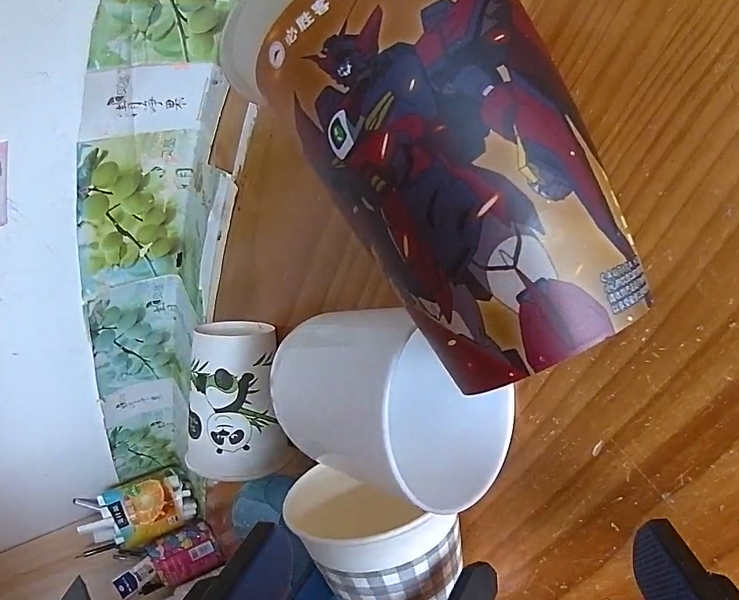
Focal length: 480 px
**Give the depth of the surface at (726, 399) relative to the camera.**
Somewhere near 102mm.

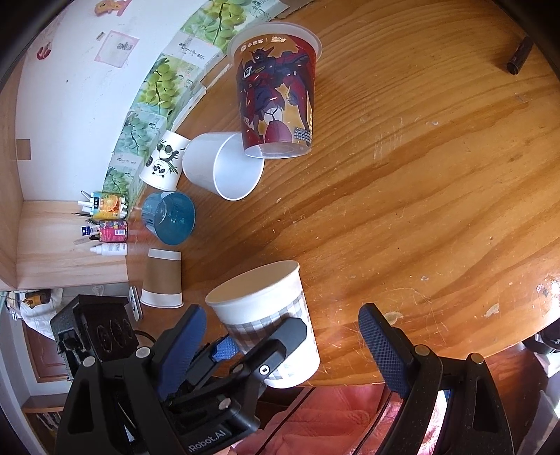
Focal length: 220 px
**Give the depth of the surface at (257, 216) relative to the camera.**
Somewhere near 214mm.

